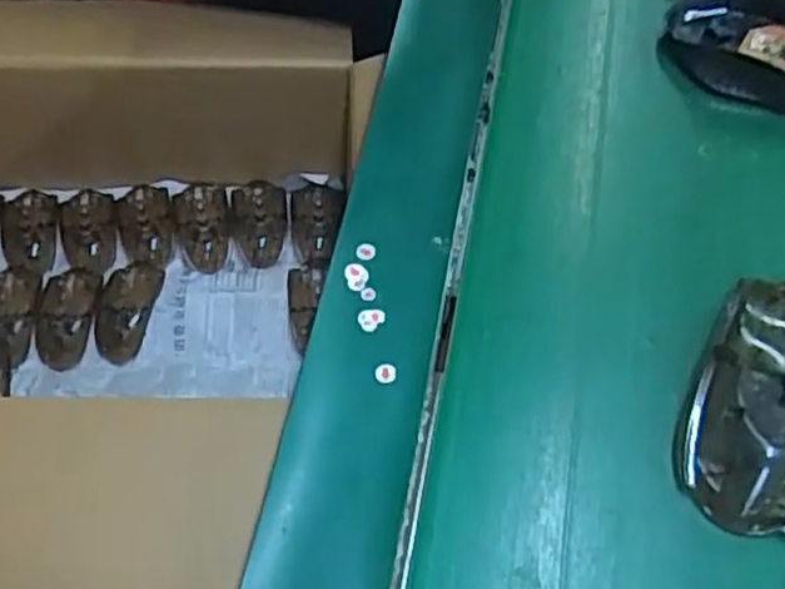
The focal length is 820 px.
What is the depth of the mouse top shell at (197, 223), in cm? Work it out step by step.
Edge pixels: (200, 183), (203, 274)
Real size ≈ 9.8 cm
Size in the image = √((203 - 200)² + (274 - 183)²) = 91 px
Depth = focal length × real size / size in the image = 820 × 9.8 / 91 = 88.3 cm
